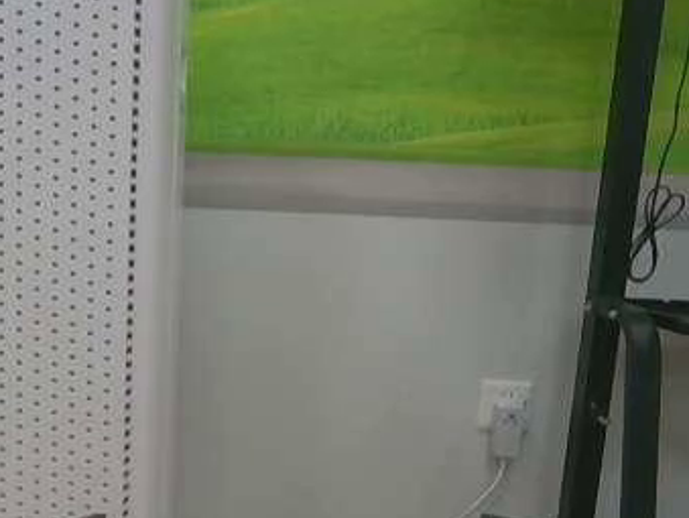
depth of the wall outlet at column 507, row 413
(in centimetres) Just the number. 131
depth of the spot at column 334, row 248
(in centimetres) Just the number. 129
depth of the spot at column 407, row 84
(in centimetres) Just the number. 128
depth of the spot at column 429, row 228
(in centimetres) Just the number. 130
depth of the spot at column 683, row 275
(in centimetres) Just the number. 136
